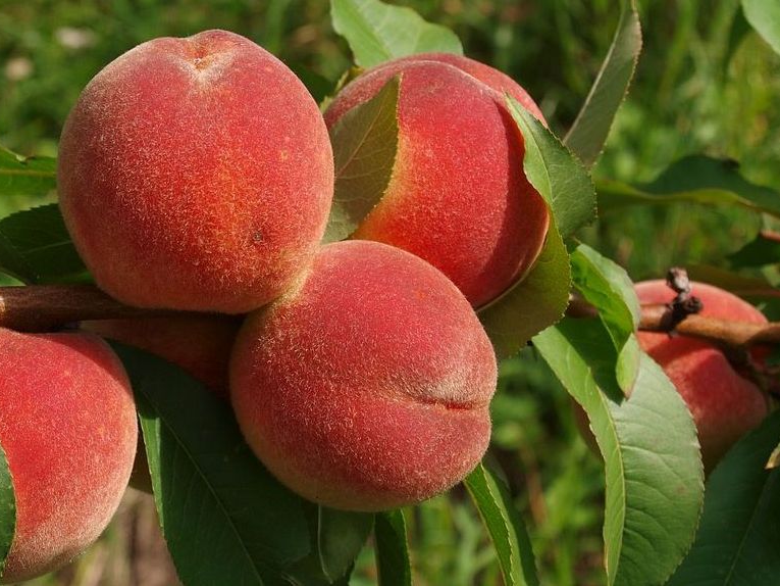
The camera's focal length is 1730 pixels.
The camera is separated from the surface at <213, 413> by 47.3 cm.
The distance of the surface at <61, 315> from the surface at <366, 227> is about 8.7 cm.
The peach at <197, 175> has a depth from the camera of 43.1 cm.
Measured in 3D, the distance from the brown twig at <16, 307> to the peach at <197, 175> is 6.5 cm.
Relative to the camera, the brown twig at <16, 307> sits at a depth of 45.8 cm.
In this image, the depth of the surface at <61, 315> is roughly 46.4 cm.
